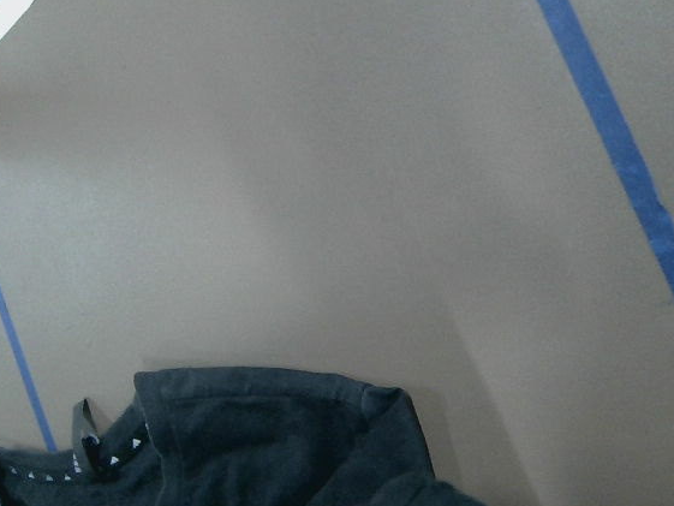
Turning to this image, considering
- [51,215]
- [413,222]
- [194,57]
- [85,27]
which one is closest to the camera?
[413,222]

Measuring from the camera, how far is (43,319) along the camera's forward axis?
1.255 feet

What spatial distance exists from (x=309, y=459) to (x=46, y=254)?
23.0 cm

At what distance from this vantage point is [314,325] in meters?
0.279

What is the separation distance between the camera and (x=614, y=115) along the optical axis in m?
0.210

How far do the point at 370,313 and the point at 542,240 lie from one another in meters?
0.085

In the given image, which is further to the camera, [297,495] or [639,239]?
[297,495]

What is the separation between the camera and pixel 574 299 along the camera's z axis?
0.221 meters

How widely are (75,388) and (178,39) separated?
0.770 ft

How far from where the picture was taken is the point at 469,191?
238mm

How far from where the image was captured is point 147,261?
1.089ft

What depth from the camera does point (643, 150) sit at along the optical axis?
0.206 metres

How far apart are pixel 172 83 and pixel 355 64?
0.373 ft

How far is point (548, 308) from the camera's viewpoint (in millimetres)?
226

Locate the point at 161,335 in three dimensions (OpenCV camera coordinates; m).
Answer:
(-0.104, 0.049, 0.331)

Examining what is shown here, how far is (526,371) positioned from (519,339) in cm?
1.4

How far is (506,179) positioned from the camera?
230 millimetres

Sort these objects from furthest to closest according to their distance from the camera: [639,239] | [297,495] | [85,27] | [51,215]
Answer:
[51,215]
[85,27]
[297,495]
[639,239]

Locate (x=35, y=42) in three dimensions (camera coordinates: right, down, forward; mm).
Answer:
(-195, -136, 366)

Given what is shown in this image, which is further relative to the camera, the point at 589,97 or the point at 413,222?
the point at 413,222

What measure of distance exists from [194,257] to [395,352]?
12.9 centimetres

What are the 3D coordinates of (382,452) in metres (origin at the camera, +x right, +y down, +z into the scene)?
(0.021, 0.093, 0.257)
